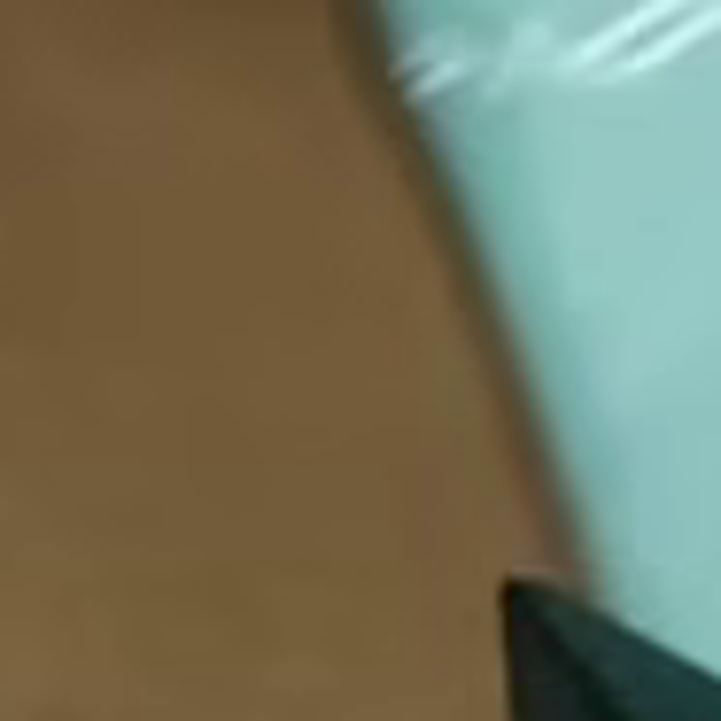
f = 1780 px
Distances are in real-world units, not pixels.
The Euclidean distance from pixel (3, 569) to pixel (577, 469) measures 0.112 metres.
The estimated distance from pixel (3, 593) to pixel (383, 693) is 0.073 metres.
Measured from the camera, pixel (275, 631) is 0.297 metres away.
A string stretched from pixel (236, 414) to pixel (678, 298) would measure 0.074 metres.
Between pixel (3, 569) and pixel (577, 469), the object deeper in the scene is pixel (3, 569).
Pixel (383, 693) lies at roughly 0.293 metres from the camera.
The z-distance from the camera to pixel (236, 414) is 0.281 metres.
